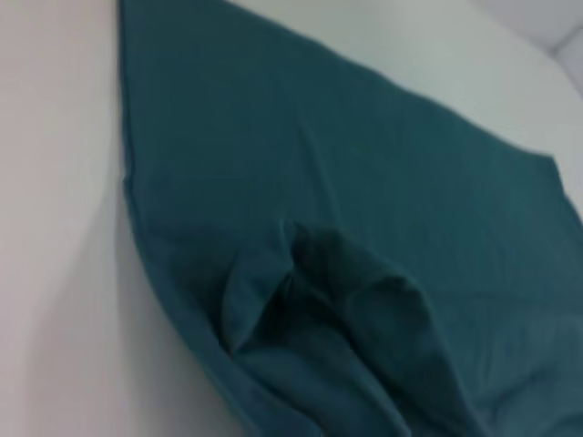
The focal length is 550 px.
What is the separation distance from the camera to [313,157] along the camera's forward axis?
0.380m

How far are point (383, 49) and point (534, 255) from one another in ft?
0.845

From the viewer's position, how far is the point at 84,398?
204 mm

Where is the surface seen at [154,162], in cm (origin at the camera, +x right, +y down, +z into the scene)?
(-6.8, -3.1, 29.0)

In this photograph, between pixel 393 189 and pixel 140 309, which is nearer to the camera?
pixel 140 309

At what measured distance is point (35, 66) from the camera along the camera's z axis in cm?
28.8

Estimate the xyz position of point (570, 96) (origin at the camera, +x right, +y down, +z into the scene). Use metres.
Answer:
(0.493, -0.217, 0.968)

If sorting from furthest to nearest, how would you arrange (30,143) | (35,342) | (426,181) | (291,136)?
1. (426,181)
2. (291,136)
3. (30,143)
4. (35,342)

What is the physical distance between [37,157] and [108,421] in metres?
0.124

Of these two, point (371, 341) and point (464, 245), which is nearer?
point (371, 341)

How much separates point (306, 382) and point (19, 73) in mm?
207

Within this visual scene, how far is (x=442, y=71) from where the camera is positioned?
2.137 feet

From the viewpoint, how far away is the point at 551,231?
1.796 ft

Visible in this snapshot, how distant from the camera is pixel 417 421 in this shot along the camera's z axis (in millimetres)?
288

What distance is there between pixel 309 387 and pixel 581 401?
242 millimetres

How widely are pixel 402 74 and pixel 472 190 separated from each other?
0.153 m

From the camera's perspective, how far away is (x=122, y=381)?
216mm

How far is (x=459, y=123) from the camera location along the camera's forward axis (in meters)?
0.572

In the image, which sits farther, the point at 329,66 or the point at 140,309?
the point at 329,66

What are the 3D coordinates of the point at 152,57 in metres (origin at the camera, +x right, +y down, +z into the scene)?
(-0.082, -0.101, 0.343)

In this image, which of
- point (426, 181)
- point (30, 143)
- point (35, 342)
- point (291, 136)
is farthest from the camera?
point (426, 181)

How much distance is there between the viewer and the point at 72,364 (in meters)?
0.209

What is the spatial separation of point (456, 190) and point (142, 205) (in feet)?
0.996
